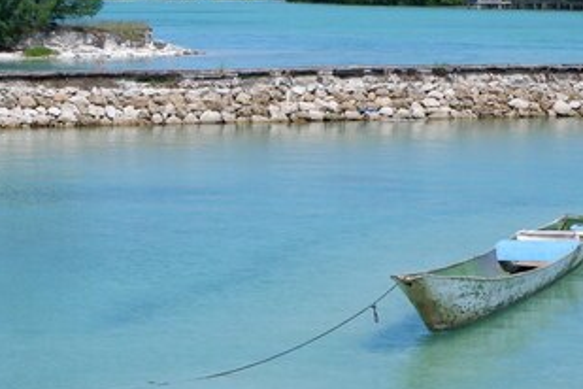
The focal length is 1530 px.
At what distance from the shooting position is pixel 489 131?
26.3 metres

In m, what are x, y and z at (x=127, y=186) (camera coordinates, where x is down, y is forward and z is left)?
(-0.11, 19.93, 2.14)

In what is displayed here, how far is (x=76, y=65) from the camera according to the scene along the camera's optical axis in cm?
4055

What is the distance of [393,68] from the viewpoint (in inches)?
1113

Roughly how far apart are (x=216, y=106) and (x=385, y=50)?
24254 mm

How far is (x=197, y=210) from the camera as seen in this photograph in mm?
17989

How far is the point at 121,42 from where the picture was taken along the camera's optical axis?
44874 millimetres

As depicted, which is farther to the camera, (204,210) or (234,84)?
(234,84)

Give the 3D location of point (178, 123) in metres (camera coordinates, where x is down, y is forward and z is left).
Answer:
(-1.23, 26.62, 1.97)

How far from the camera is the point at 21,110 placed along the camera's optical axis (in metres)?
26.0

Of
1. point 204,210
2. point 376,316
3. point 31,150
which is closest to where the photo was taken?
point 376,316

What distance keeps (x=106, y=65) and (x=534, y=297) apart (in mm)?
28608

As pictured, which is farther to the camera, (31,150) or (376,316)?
(31,150)

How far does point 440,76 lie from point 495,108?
1210 millimetres

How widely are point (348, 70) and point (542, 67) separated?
4081 mm

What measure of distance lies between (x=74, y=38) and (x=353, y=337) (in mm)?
33396

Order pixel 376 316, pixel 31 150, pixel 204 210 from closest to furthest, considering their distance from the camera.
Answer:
1. pixel 376 316
2. pixel 204 210
3. pixel 31 150

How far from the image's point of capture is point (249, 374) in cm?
1103

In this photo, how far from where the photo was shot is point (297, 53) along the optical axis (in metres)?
47.2

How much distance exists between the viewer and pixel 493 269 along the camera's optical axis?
43.0ft

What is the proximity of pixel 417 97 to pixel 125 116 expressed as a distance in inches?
211

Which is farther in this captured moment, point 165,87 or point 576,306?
point 165,87

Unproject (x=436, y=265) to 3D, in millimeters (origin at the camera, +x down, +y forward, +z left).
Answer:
(670, 14514, -1376)
